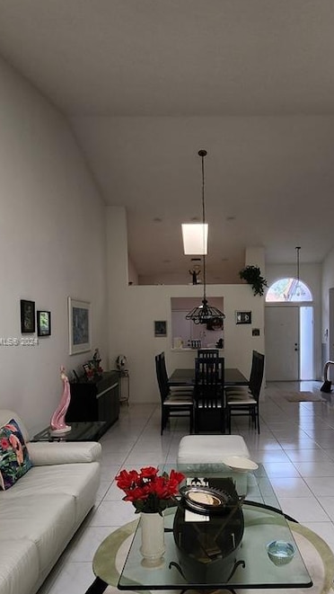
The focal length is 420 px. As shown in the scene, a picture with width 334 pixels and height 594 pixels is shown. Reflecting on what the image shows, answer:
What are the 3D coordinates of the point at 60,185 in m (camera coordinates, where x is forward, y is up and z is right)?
(5.26, 1.26, -1.21)

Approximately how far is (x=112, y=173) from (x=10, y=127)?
2907 mm

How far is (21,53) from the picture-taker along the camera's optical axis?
3947mm

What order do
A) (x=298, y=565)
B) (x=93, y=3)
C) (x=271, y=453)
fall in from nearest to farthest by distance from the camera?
(x=298, y=565) < (x=93, y=3) < (x=271, y=453)

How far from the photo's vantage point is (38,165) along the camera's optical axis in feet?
15.1

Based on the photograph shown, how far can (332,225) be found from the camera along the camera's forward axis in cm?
791

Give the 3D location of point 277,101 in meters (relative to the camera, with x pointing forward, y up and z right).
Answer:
(4.80, 2.10, 1.24)

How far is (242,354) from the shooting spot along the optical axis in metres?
7.80

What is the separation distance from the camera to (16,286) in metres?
3.91

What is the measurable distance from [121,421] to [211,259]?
4.62 m

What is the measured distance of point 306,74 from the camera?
13.7 feet

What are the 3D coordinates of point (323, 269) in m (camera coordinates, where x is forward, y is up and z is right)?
(9.51, 0.60, 3.61)

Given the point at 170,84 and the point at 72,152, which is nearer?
the point at 170,84

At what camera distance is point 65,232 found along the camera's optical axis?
5352mm

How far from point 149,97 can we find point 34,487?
4020 mm

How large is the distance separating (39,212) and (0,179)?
2.67 ft

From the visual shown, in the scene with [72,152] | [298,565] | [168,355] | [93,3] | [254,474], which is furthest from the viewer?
[168,355]

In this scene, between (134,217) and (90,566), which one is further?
(134,217)

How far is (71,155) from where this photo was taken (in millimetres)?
5788

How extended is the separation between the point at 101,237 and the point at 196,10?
4.34 metres

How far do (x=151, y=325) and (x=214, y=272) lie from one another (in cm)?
320

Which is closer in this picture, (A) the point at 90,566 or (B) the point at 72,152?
(A) the point at 90,566

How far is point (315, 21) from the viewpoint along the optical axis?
3.39 meters
